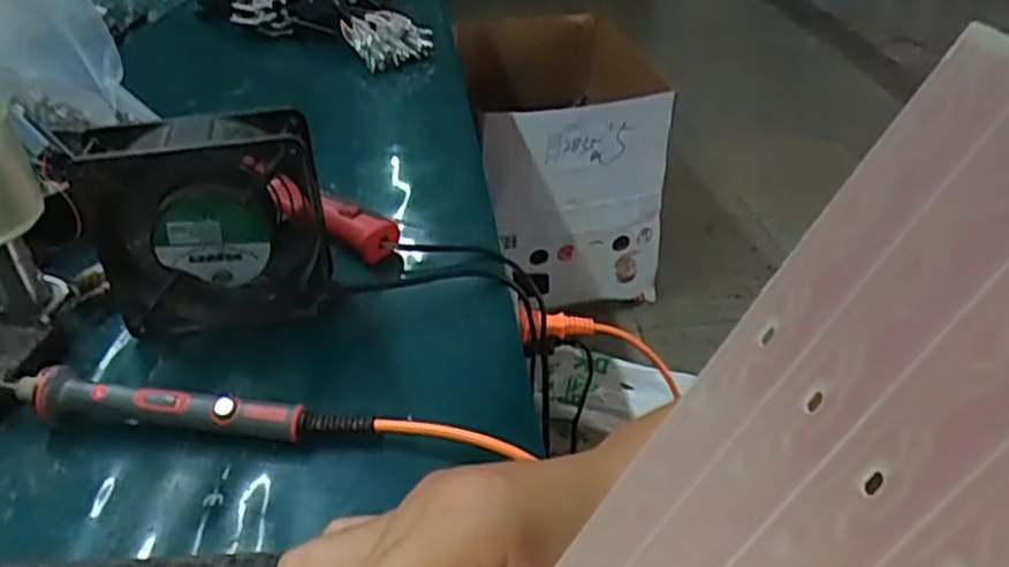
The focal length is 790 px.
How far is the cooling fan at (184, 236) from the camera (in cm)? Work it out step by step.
Endpoints: (82, 226), (321, 195)
True size ≈ 13.8 cm
Size in pixels = sqrt((321 - 82)^2 + (226 - 195)^2) = 241 px
Distance from the camera = focal length * true size / size in pixels = 790 * 13.8 / 241 = 45.2 cm
